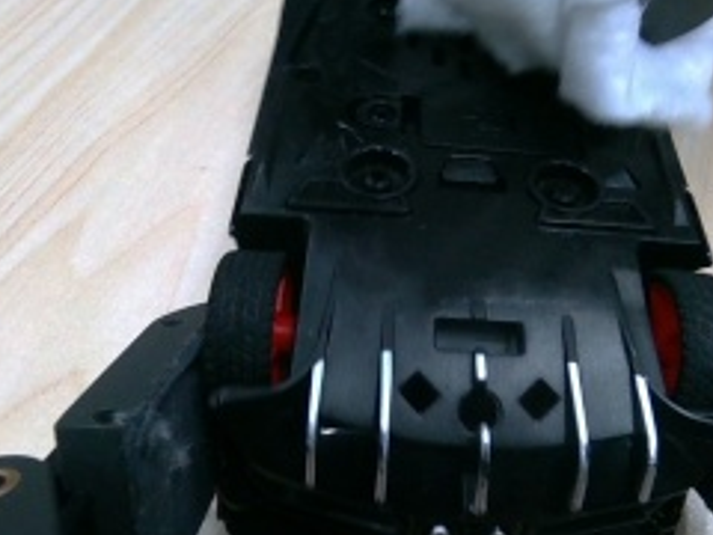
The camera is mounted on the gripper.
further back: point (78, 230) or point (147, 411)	Point (78, 230)
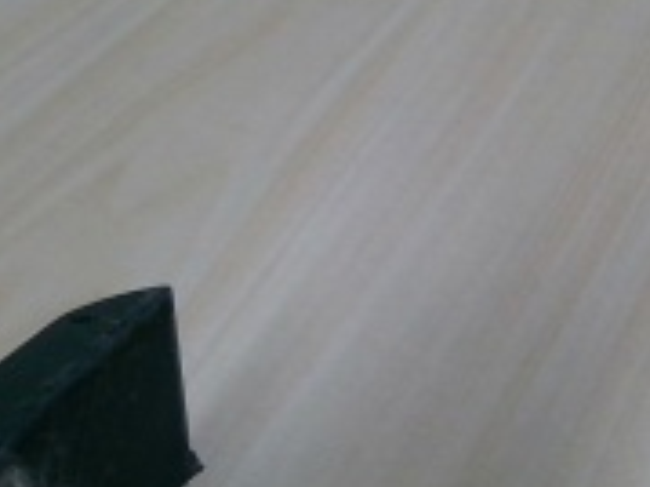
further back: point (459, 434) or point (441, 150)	Point (441, 150)
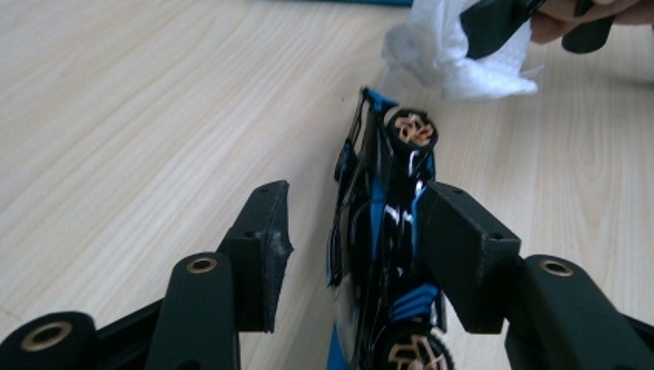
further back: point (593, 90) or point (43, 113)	Point (593, 90)
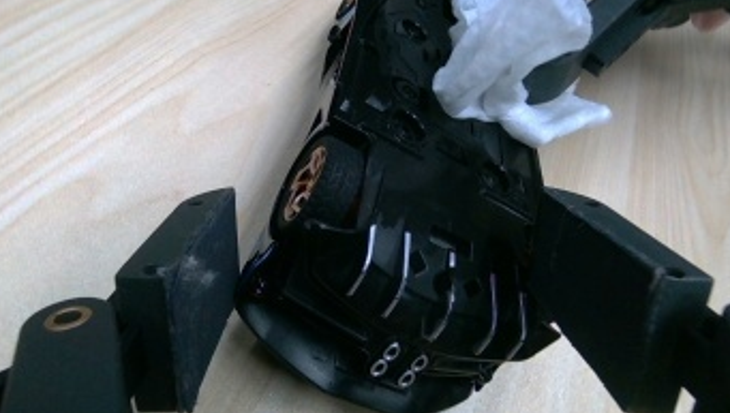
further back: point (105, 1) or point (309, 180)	Point (105, 1)
